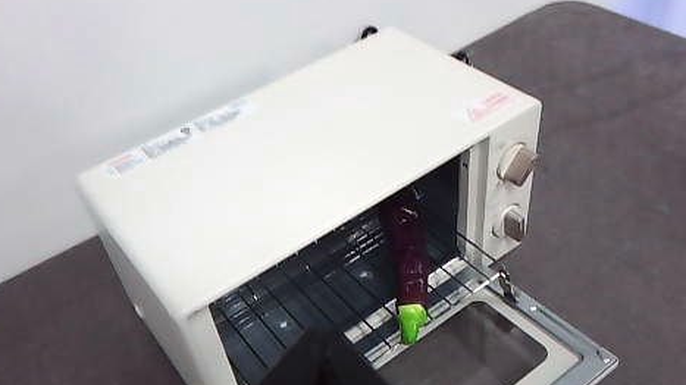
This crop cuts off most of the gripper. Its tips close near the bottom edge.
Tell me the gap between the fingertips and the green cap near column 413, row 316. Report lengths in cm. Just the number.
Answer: 44.5
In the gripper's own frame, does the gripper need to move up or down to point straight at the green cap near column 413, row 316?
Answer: down
